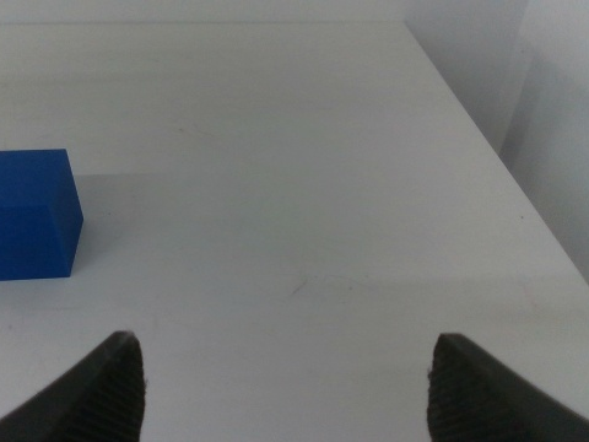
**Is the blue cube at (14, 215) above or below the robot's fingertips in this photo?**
In the photo, the blue cube at (14, 215) is above the robot's fingertips.

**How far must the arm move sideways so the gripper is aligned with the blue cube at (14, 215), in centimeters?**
Estimate: 12.8 cm left.

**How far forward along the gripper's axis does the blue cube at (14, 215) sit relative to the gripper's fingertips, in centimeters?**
15.7 cm from the fingertips.

